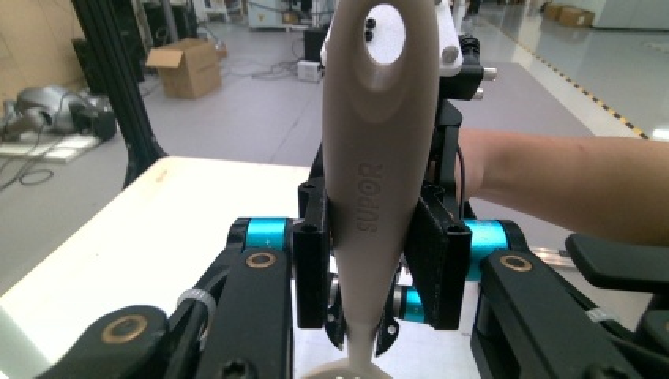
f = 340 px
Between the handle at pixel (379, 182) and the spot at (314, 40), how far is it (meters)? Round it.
approx. 3.3 metres
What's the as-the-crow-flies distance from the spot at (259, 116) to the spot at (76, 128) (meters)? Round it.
approx. 1.1 metres
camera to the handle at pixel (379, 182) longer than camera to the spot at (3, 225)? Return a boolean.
false
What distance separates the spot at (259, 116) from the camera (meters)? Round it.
approx. 2.5 metres
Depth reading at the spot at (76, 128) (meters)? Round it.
approx. 2.1 metres
